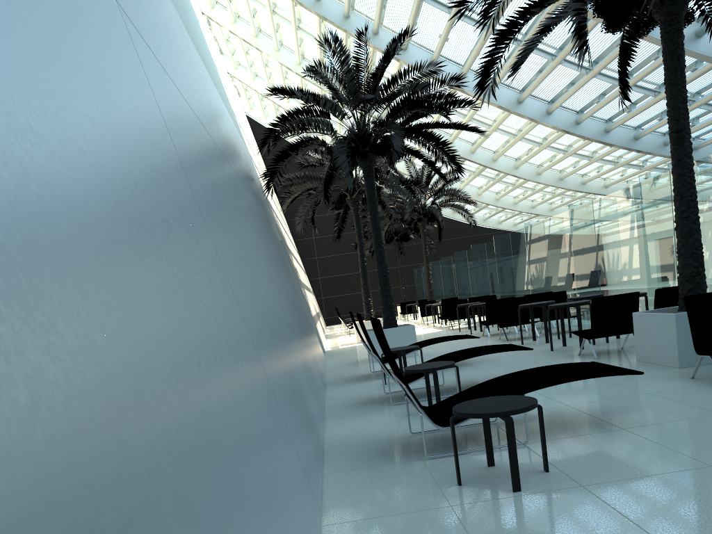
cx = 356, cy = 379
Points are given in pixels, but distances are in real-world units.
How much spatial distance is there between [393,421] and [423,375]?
109 cm

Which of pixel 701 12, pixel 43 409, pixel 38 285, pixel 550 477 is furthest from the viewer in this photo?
pixel 701 12

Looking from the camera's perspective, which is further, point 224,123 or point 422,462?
point 224,123

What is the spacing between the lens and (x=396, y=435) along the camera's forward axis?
18.9 feet

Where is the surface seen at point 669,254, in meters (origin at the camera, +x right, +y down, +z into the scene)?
(5.08, -2.02, 9.81)

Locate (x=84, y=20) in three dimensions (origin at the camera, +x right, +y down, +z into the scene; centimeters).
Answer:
(-110, -146, 246)

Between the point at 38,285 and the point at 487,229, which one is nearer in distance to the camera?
the point at 38,285

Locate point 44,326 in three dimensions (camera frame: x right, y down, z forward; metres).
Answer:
(-0.59, -0.10, 1.14)

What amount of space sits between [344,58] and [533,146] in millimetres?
13524

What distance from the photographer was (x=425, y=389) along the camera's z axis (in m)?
8.27

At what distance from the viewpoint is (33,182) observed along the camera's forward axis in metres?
1.34

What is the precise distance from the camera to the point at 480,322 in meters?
15.3

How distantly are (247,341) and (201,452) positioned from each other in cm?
180

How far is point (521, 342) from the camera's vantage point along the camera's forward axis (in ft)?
40.7

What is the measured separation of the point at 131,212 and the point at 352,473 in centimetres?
305

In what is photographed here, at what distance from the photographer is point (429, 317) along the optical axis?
85.5ft

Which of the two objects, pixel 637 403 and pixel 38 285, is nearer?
pixel 38 285

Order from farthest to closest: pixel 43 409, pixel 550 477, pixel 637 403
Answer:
pixel 637 403 → pixel 550 477 → pixel 43 409

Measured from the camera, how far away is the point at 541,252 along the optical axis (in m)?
15.4

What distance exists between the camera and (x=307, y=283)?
96.5 feet

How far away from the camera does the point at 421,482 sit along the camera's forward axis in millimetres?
4255

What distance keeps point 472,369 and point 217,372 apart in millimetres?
7426

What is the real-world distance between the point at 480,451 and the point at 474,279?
19161 mm
